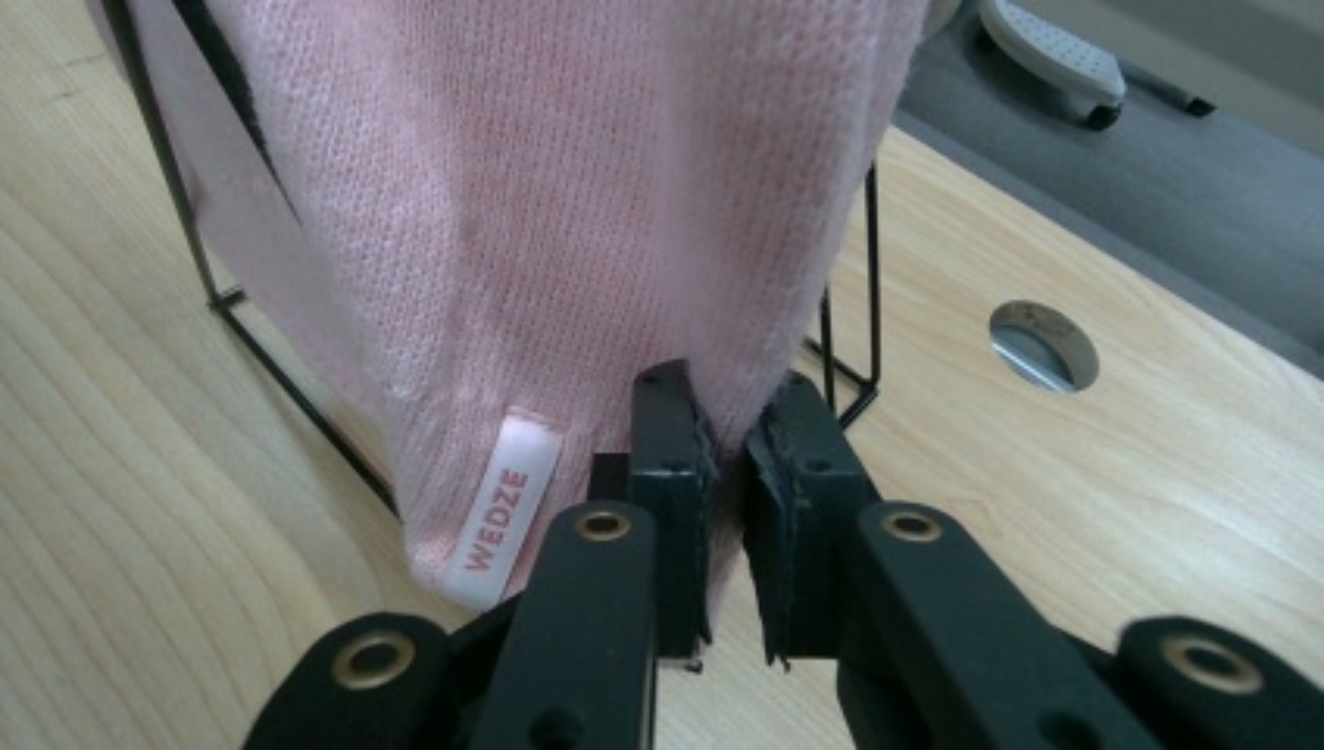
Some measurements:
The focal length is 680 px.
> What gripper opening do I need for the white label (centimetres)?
Around 1.3 centimeters.
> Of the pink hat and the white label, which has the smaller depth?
The pink hat.
